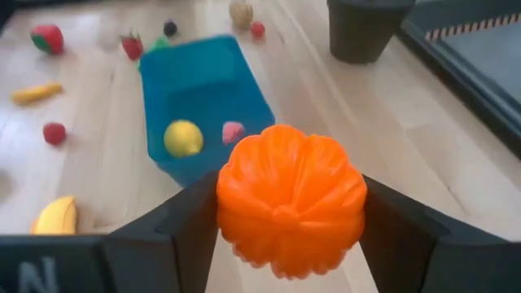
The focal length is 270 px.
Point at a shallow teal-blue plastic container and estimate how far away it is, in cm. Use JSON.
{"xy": [201, 89], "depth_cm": 39.6}
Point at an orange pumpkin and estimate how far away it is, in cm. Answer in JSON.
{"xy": [291, 188], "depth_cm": 8.4}
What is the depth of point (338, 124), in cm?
35.0
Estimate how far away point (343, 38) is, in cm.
38.8
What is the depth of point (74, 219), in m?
0.267
